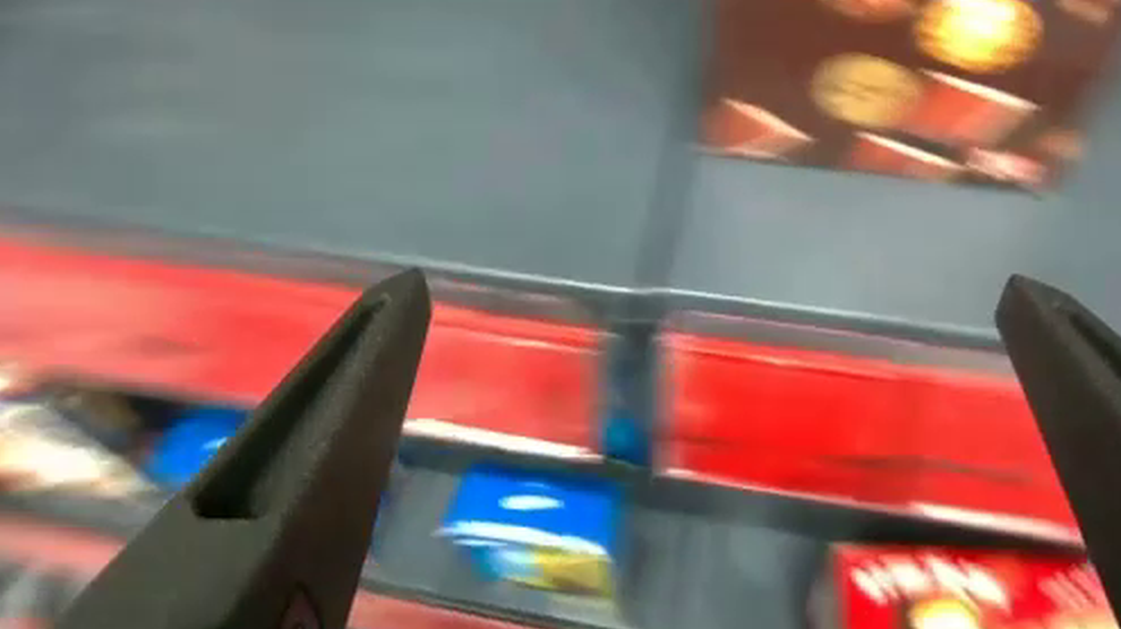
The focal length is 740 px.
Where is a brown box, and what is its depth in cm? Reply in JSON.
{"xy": [920, 26], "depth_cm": 16.5}
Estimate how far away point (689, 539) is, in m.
0.547
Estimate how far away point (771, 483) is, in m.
0.195
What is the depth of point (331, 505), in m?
0.085
